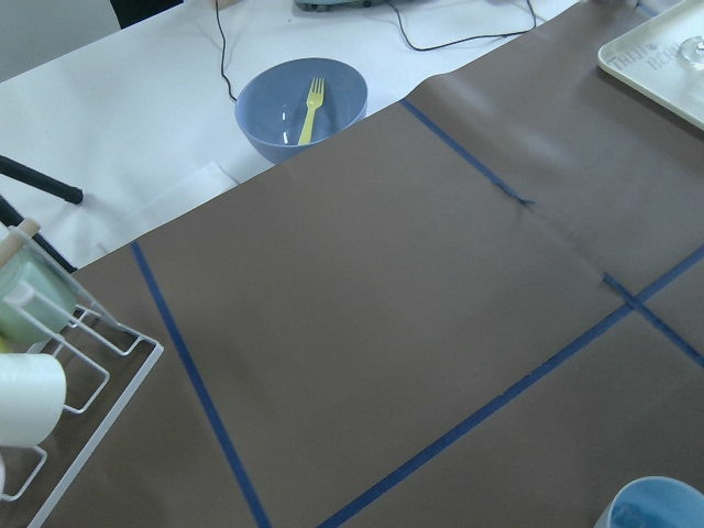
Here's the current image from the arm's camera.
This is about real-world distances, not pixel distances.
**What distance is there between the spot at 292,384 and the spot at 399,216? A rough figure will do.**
Approx. 9 in

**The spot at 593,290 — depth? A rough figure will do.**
Approx. 20 in

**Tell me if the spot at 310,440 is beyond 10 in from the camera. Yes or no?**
Yes

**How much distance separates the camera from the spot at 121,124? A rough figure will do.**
Approx. 36 in

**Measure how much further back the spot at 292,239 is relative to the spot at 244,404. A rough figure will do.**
Approx. 4 in

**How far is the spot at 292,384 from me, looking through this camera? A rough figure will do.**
Approx. 20 in

